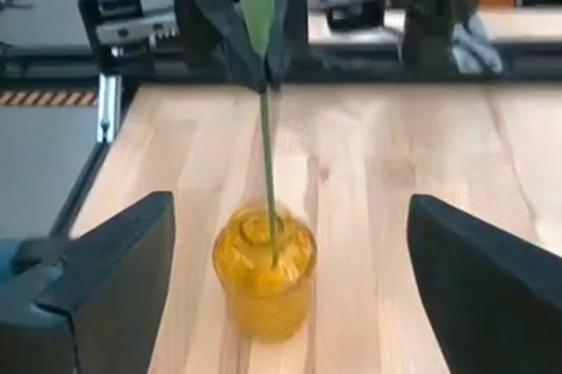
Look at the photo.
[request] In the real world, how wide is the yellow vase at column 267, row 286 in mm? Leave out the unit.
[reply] 65
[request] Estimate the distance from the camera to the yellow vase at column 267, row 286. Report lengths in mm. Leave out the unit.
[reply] 333
